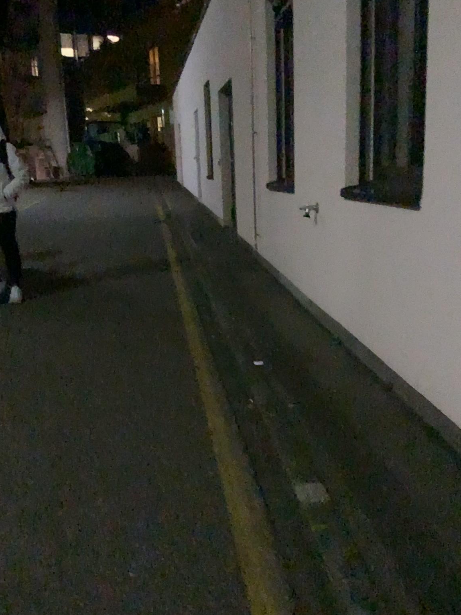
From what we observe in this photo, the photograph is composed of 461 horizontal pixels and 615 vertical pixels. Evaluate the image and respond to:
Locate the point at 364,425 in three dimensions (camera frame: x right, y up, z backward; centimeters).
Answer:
(64, -57, -309)

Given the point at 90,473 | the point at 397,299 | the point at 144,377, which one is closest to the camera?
the point at 90,473

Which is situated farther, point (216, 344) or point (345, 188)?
point (216, 344)

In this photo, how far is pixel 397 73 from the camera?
3.61 metres

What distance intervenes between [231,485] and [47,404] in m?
1.34

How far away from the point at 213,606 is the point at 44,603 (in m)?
0.53

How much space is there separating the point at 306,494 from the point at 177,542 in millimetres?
561

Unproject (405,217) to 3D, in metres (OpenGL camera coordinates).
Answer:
(0.86, 0.44, -3.16)

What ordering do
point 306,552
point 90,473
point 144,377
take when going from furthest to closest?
point 144,377 > point 90,473 > point 306,552

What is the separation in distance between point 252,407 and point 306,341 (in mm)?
1062

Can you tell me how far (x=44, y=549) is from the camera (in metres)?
2.25

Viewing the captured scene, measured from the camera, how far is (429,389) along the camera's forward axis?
2.96 meters

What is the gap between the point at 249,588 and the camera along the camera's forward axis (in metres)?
2.03

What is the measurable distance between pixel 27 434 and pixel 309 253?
8.47ft

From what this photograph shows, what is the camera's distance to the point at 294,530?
2359 millimetres

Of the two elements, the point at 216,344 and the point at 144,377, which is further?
the point at 216,344

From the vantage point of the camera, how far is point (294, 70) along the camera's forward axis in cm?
475

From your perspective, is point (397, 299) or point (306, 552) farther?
point (397, 299)

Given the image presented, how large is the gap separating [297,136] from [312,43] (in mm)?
671

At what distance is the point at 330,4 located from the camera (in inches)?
162

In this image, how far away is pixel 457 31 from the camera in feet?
8.15

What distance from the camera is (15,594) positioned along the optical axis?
6.61 feet

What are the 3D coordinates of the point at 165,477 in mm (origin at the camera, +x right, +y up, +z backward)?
(-281, -729, -2746)
